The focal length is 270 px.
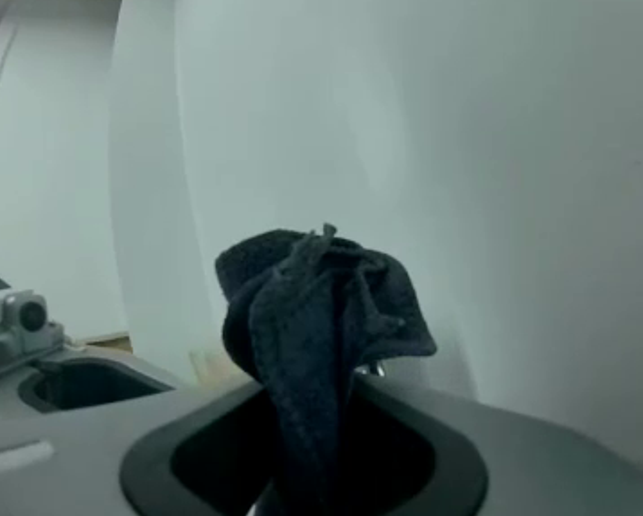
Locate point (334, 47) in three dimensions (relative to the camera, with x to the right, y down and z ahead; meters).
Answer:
(0.015, -0.210, 0.228)

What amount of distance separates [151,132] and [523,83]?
776mm

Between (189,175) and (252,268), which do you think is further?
(189,175)

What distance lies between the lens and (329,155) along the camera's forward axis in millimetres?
258

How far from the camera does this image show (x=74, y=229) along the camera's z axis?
66.5 cm

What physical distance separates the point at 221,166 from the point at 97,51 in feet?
3.54

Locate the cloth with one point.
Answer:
[313, 326]

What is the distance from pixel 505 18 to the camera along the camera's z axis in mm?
117

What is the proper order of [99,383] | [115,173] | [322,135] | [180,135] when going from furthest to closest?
1. [180,135]
2. [115,173]
3. [322,135]
4. [99,383]

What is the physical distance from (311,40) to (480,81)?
0.659 feet

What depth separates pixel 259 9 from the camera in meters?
0.31

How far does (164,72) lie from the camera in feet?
2.10

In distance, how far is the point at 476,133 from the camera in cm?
15.4

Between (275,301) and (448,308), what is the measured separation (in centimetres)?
15.3

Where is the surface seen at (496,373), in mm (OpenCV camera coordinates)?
(122, 81, 165)

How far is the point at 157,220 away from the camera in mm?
572

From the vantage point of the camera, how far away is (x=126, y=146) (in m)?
0.56

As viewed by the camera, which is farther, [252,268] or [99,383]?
[99,383]
